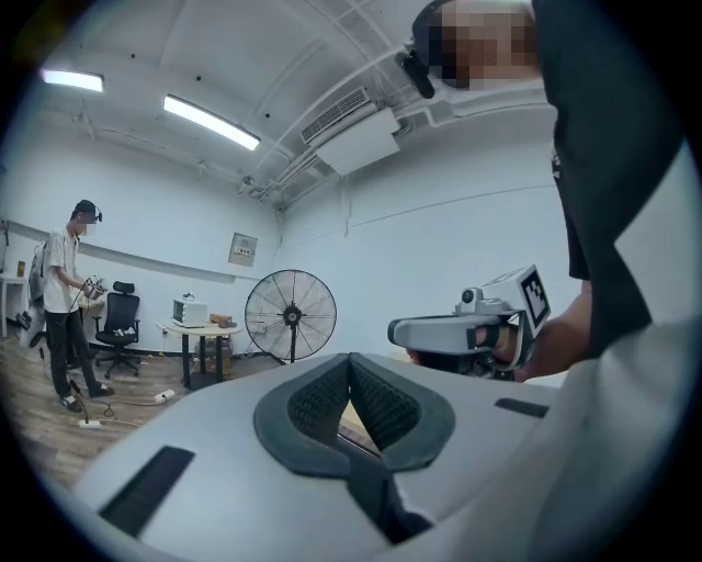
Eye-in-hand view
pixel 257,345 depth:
123.2 centimeters
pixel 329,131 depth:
147.4 centimeters
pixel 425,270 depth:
147.0 centimeters
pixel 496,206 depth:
110.7 centimeters
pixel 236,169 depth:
227.2 centimeters
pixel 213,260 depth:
239.1 centimeters
